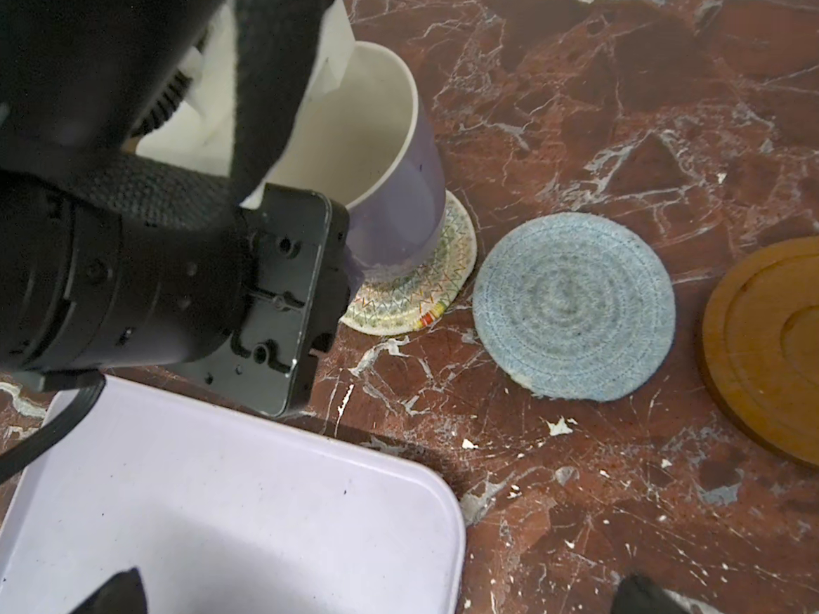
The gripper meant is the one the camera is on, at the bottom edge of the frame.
Q: From this vantage point, how far off is the grey-blue coaster near (574, 296)?
1. 27.2 centimeters
2. 40.8 centimeters
3. 12.1 centimeters
4. 18.1 centimeters
A: 1
Q: Tell me whether the grey-blue coaster near (574, 296) is left or right of the end effector.
1. left
2. right
A: 2
